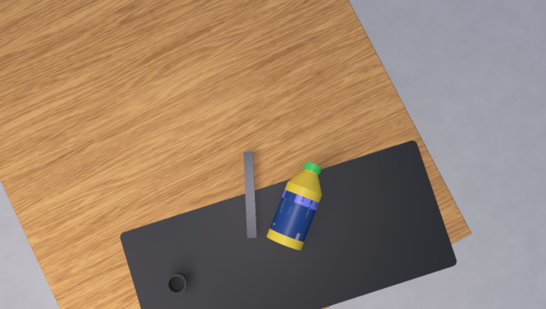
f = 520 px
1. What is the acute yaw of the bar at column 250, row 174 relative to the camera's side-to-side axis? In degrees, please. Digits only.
87
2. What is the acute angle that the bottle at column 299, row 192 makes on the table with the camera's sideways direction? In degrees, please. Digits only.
69
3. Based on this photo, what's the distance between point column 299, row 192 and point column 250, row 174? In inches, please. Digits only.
4.0
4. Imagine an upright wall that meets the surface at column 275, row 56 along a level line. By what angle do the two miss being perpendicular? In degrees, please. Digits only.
0
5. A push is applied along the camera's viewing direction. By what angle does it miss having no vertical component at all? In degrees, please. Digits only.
86
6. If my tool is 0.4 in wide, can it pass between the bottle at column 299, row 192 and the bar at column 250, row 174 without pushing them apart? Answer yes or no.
Yes
